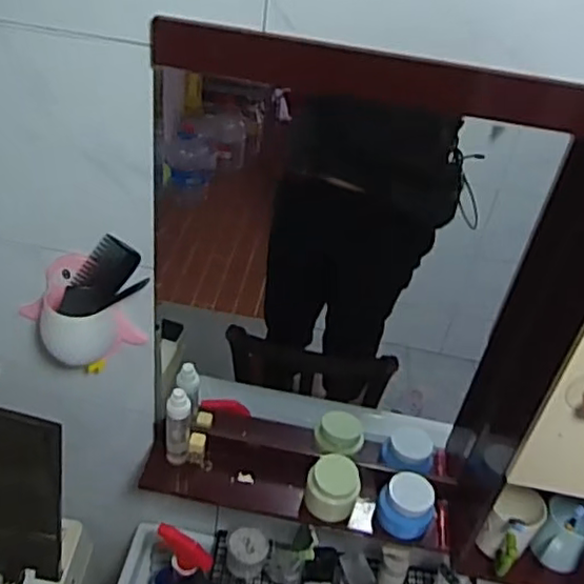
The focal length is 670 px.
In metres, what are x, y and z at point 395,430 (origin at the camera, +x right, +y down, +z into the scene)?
(0.174, 0.235, 1.127)

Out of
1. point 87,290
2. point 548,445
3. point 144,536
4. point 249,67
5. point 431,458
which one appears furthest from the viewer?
point 144,536

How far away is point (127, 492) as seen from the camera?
4.213 feet

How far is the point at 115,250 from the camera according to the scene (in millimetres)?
896

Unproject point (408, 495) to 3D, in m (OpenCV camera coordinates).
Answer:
(0.182, 0.317, 1.038)

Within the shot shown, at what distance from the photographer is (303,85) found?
1077mm

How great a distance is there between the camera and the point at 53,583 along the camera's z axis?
1.157 metres

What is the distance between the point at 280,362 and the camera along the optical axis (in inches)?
71.99

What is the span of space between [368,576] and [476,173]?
2.001 m

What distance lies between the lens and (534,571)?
1.055 metres

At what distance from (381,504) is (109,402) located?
53.0 centimetres

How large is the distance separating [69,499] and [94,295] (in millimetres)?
515

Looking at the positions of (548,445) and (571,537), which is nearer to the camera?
(548,445)

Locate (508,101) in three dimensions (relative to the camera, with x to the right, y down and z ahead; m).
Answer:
(0.385, -0.338, 1.211)

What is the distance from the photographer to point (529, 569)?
1056 mm

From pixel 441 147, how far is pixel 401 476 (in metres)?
0.653

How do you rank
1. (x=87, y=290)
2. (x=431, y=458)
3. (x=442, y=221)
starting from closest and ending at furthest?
(x=87, y=290)
(x=431, y=458)
(x=442, y=221)

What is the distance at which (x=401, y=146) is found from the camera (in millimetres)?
1316

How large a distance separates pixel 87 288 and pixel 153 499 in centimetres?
56.5

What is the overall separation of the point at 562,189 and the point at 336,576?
0.777 m

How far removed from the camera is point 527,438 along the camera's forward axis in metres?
0.811

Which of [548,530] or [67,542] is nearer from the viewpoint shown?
[548,530]

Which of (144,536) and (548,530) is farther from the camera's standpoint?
(144,536)
